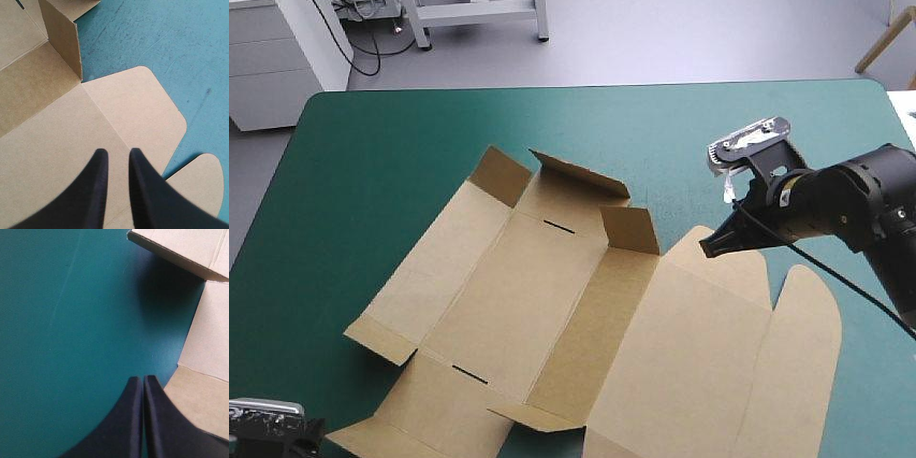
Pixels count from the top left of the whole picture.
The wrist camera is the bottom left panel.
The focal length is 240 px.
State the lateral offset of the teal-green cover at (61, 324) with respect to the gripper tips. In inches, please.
Something like 3.4 inches to the left.
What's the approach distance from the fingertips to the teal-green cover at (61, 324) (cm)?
14.4 centimetres.
